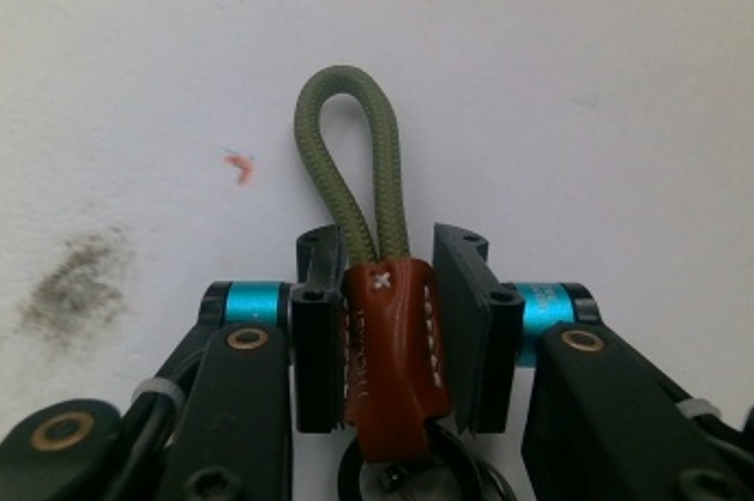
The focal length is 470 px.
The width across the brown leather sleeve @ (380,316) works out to 1.7 cm.
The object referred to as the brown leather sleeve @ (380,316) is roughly 3.8 cm long.
